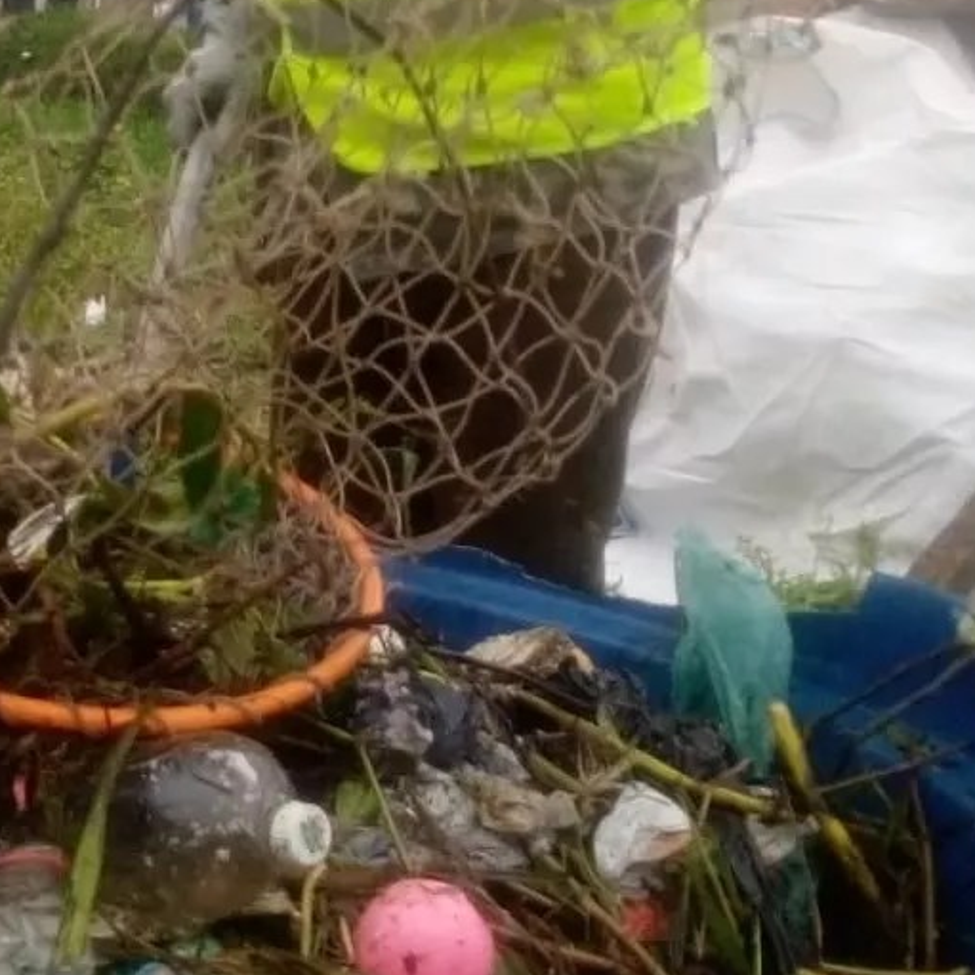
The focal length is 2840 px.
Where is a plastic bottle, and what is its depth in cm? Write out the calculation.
Position in the image: (207, 832)
Edge pixels: (103, 869), (319, 808)
Size in the image = sqrt((319 - 103)^2 + (869 - 808)^2) = 224 px
Physical size ≈ 16.4 cm
Depth = focal length * physical size / size in the image = 2840 * 16.4 / 224 = 207.9 cm
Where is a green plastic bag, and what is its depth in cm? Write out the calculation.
Position in the image: (729, 647)
Edge pixels: (701, 533), (758, 773)
Size in the image = sqrt((758 - 701)^2 + (773 - 533)^2) = 247 px
Physical size ≈ 21.3 cm
Depth = focal length * physical size / size in the image = 2840 * 21.3 / 247 = 244.9 cm
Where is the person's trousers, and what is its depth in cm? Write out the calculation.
Position in the image: (483, 394)
Edge pixels: (292, 443), (655, 348)
Size in the image = sqrt((655 - 292)^2 + (443 - 348)^2) = 375 px
Physical size ≈ 33.3 cm
Depth = focal length * physical size / size in the image = 2840 * 33.3 / 375 = 252.2 cm
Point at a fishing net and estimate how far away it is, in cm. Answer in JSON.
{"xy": [437, 250], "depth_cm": 239.9}
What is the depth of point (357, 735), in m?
2.320
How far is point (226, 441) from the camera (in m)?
2.174
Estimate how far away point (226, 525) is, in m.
2.176
